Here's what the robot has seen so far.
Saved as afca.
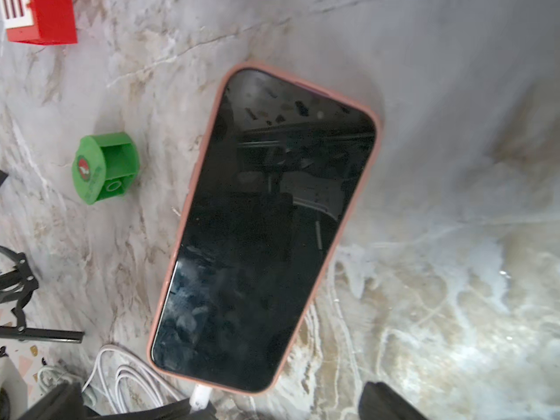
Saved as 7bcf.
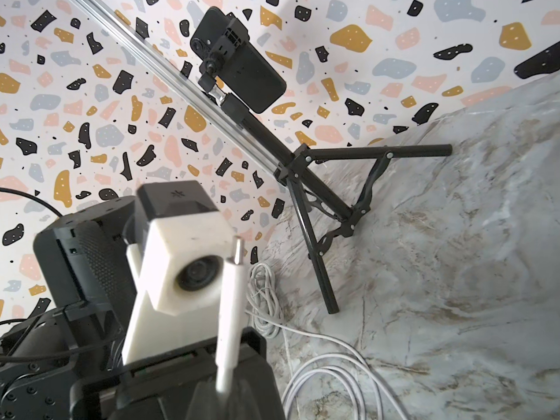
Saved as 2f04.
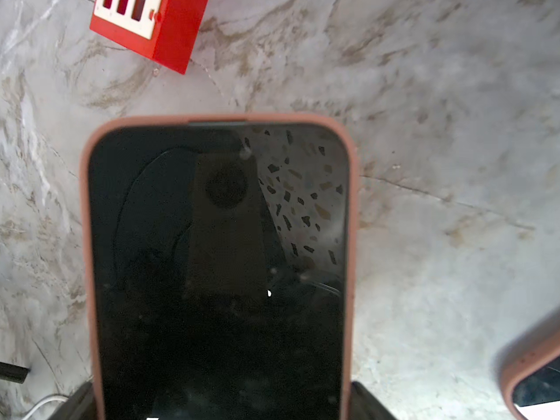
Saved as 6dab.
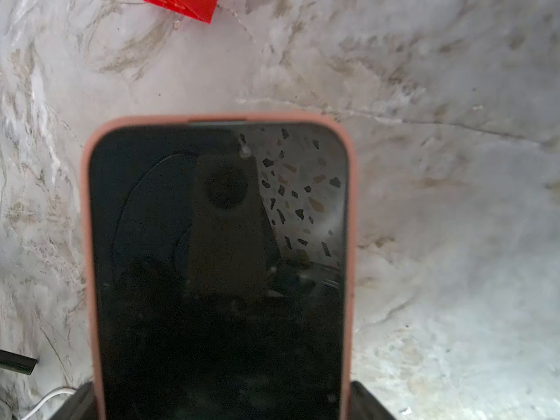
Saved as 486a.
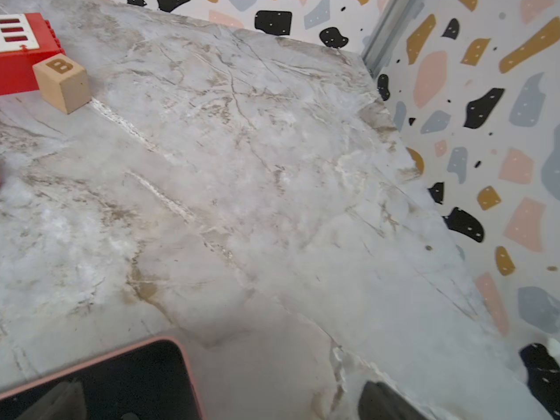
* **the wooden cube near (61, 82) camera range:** 8.5 inches
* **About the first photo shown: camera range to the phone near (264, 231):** 5.3 inches
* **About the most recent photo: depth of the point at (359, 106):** 15.8 inches
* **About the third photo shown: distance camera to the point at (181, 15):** 6.9 inches
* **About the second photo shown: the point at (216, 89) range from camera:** 16.6 inches
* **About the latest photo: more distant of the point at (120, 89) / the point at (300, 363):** The point at (120, 89)
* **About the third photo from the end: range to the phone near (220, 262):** 3.1 inches
